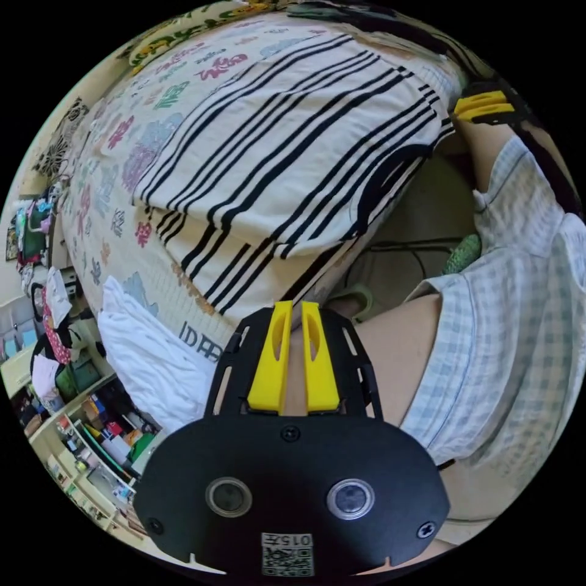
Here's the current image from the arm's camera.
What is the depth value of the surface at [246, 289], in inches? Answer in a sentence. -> The distance between the camera and the surface at [246, 289] comes out to 10.9 in.
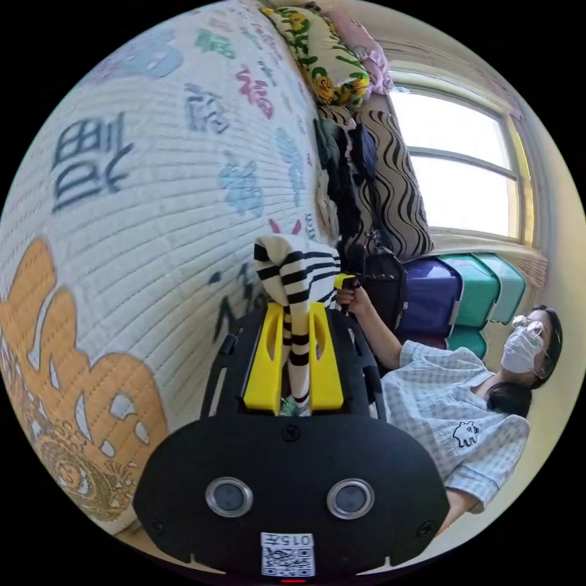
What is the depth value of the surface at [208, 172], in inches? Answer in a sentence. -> The distance between the camera and the surface at [208, 172] comes out to 5.2 in.
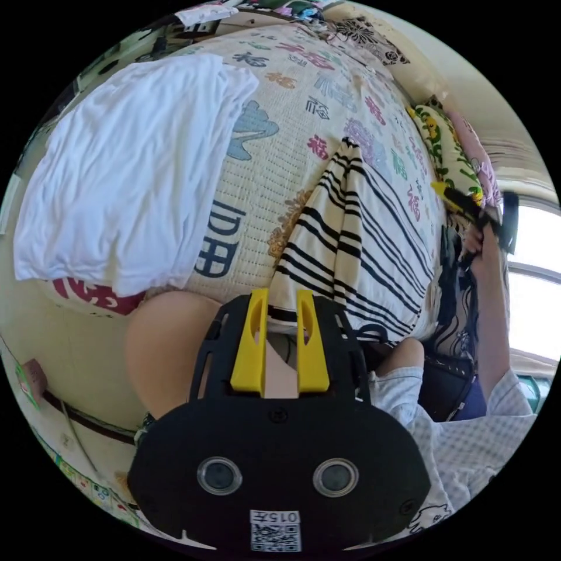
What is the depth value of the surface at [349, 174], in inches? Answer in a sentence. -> The distance between the camera and the surface at [349, 174] comes out to 10.3 in.
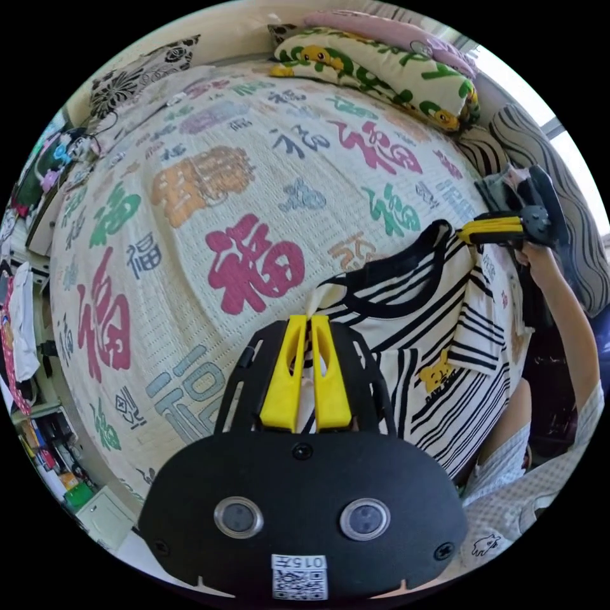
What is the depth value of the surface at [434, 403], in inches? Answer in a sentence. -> The distance between the camera and the surface at [434, 403] comes out to 10.5 in.
